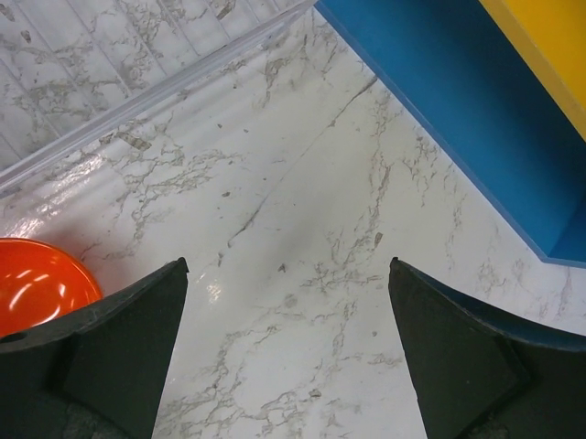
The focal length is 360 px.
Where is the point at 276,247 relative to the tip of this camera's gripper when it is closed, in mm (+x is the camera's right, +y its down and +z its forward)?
(-12, 4, 179)

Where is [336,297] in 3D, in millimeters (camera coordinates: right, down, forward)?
(44, 75, 346)

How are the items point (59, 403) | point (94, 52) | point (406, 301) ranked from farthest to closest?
point (94, 52) → point (406, 301) → point (59, 403)

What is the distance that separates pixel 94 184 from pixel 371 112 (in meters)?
0.256

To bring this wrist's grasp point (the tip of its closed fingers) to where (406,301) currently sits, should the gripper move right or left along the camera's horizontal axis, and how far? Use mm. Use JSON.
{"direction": "right", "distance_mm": 43}

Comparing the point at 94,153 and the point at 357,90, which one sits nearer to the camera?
the point at 94,153

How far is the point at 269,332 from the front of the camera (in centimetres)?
32.9

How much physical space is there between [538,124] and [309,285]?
0.316m

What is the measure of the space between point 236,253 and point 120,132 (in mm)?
139

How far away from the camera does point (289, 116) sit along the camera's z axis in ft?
1.075

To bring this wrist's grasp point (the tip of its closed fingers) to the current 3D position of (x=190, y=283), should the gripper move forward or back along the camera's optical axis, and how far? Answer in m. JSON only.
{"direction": "forward", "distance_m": 0.159}

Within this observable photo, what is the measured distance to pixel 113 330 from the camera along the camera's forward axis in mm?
89

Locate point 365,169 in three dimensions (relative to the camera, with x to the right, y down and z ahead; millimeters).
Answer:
(73, -50, 351)

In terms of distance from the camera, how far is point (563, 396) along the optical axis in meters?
0.056

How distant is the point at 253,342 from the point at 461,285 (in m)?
0.232

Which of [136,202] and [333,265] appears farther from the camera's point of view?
[333,265]

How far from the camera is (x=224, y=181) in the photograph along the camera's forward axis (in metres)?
0.313

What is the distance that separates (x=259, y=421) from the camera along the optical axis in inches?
12.94

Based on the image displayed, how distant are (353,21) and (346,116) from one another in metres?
0.088

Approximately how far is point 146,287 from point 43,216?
0.220m

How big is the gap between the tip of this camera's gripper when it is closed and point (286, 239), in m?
0.181

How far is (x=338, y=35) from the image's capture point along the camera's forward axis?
1.108 ft

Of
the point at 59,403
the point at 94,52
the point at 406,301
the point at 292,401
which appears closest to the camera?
the point at 59,403

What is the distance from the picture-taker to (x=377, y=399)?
0.362 metres

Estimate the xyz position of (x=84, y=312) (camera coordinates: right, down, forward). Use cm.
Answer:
(-5.4, 2.4, 9.3)

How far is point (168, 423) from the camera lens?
1.005ft

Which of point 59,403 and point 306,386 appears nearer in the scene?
point 59,403
